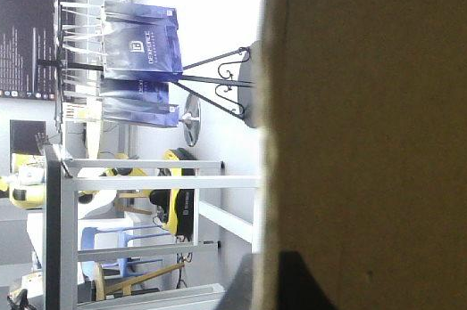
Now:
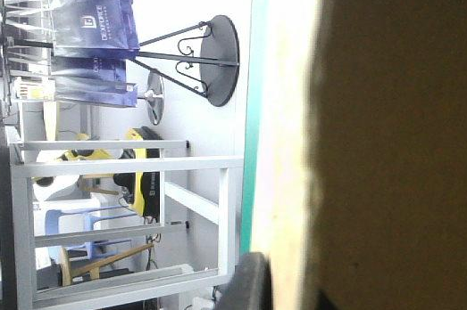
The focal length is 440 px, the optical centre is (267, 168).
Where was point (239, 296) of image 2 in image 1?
on the gripper
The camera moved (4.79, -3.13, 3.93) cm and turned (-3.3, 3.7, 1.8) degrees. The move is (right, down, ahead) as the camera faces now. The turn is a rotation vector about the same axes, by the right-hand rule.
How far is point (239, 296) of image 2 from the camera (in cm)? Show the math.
In image 1: it moves with the camera, so can't triangulate
Depth by eye ≈ 9.2 cm
